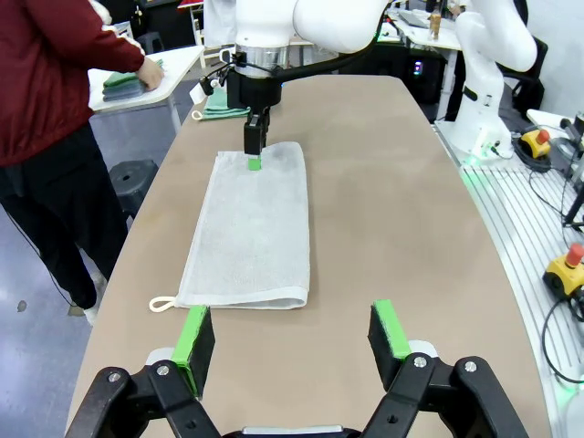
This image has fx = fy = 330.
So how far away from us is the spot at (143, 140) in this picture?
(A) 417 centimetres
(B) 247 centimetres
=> (B) 247 centimetres
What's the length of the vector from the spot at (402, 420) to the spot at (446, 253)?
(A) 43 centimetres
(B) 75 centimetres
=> (A) 43 centimetres
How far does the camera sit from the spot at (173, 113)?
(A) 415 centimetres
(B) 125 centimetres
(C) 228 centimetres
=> (B) 125 centimetres
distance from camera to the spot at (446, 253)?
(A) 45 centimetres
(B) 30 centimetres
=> (A) 45 centimetres
